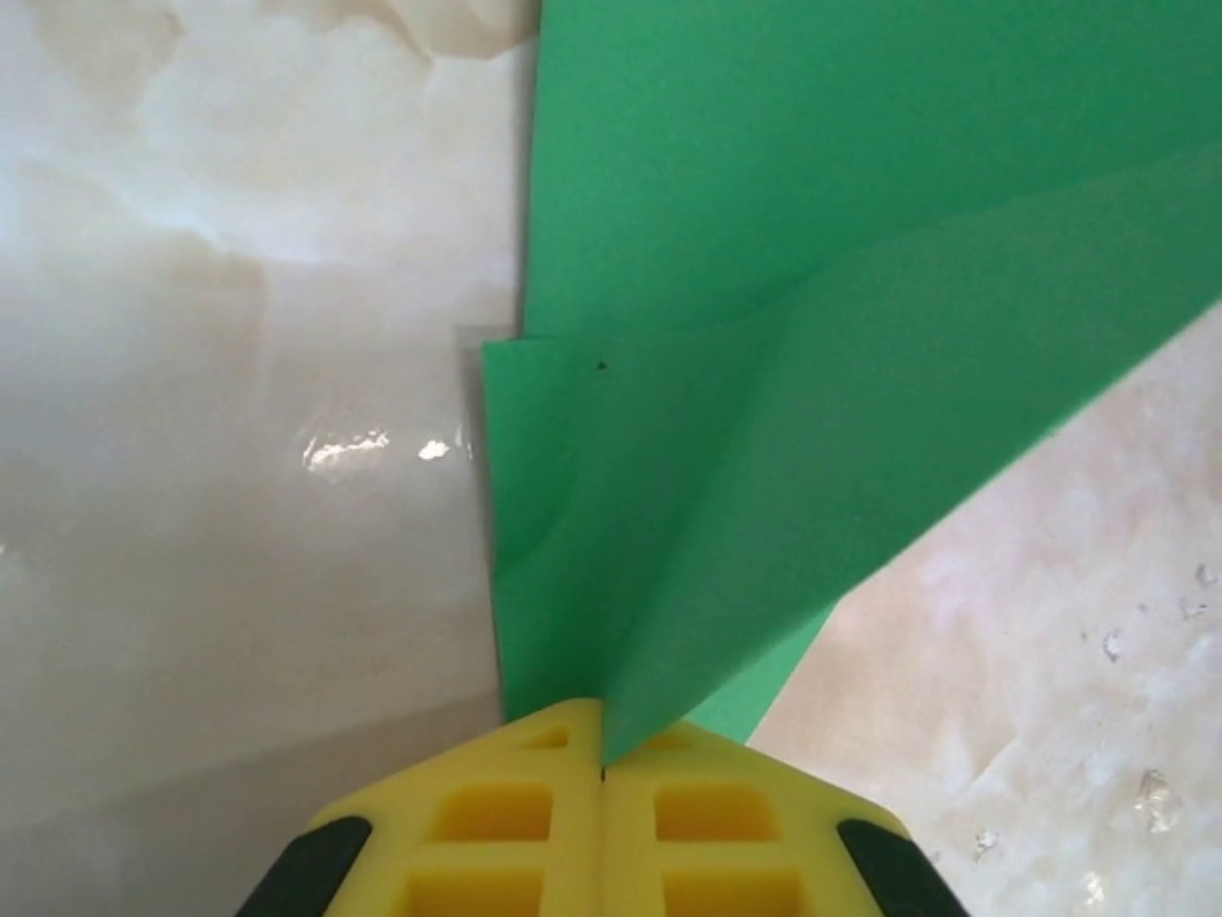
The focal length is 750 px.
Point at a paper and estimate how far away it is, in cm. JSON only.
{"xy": [760, 220], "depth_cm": 10.3}
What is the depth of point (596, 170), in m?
0.099
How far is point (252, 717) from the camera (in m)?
0.080
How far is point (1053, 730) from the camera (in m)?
0.153
